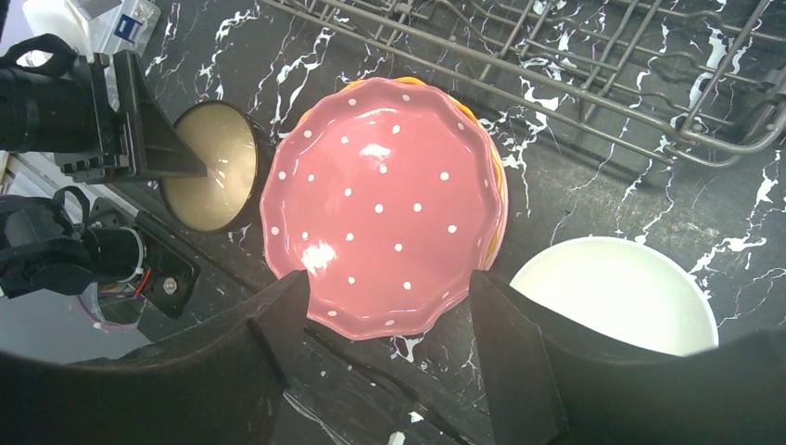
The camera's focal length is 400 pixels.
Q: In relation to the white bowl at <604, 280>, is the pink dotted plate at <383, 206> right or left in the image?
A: left
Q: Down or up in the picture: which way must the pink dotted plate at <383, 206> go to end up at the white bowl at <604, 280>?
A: down
